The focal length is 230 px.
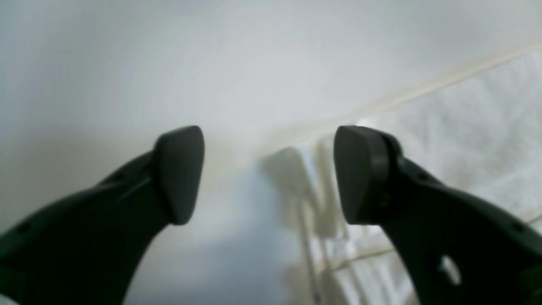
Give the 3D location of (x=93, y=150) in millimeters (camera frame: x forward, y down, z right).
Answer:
(182, -4, -145)

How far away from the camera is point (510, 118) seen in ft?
0.473

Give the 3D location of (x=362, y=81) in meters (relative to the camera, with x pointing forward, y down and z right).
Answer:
(0.158, -0.051, 0.060)

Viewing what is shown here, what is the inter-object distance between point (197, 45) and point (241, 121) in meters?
0.071

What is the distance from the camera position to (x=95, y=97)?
0.186m

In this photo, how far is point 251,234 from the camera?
6.26 inches

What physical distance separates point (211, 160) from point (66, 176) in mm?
124

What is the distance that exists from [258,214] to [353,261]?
6.9cm

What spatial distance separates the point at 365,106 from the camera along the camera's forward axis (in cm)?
15.6

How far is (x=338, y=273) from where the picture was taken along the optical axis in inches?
5.89

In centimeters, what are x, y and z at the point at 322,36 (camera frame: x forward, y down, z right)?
(16.4, -8.5, 3.3)

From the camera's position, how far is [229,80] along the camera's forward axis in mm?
171

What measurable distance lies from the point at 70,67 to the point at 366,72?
9.39 inches

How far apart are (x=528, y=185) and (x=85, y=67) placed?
0.333m

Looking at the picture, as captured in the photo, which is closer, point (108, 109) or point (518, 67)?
point (518, 67)

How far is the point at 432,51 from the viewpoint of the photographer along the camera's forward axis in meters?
0.153

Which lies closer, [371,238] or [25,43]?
[371,238]

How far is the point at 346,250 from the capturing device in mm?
150

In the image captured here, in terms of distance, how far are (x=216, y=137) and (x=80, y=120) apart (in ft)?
0.388

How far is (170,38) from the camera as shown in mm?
180

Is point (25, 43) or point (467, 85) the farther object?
point (25, 43)
